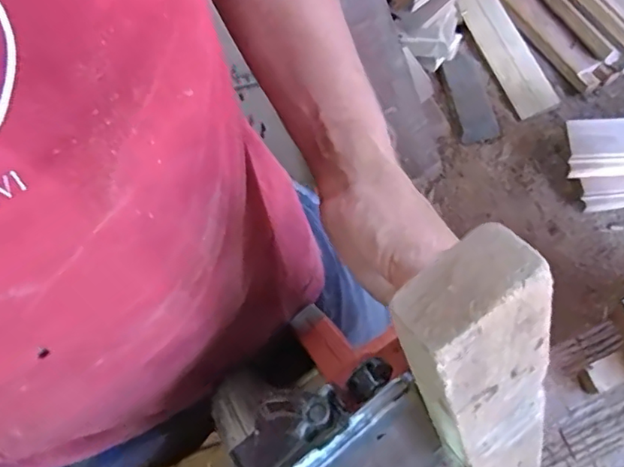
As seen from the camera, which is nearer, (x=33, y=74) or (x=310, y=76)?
(x=33, y=74)

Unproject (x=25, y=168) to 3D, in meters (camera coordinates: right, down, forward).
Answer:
(-0.107, -0.024, 0.230)

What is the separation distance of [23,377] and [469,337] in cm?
21.4

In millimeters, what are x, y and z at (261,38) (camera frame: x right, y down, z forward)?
(-31, -128, 377)

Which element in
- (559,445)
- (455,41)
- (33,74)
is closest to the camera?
(33,74)

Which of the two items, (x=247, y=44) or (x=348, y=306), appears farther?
(x=348, y=306)

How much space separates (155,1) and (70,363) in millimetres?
178

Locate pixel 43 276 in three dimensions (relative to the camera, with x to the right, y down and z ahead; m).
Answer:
(-0.109, 0.018, 0.249)

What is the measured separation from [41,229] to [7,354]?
0.222ft

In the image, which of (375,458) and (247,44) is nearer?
(375,458)

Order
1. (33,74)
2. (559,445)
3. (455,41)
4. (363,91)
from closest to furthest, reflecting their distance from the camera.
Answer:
1. (33,74)
2. (363,91)
3. (559,445)
4. (455,41)

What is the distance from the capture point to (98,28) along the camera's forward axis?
225mm

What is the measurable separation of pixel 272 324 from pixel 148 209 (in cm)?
22.0

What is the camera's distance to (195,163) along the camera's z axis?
301 millimetres

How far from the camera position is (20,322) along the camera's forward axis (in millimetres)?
257

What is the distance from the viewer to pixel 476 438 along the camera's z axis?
0.931ft

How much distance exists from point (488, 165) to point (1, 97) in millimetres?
1368

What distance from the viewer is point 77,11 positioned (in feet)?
0.703

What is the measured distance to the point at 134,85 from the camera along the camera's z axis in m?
0.239

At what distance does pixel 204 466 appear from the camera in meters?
1.211

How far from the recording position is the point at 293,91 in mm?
368

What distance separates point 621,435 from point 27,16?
0.579 meters

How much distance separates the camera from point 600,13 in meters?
1.423
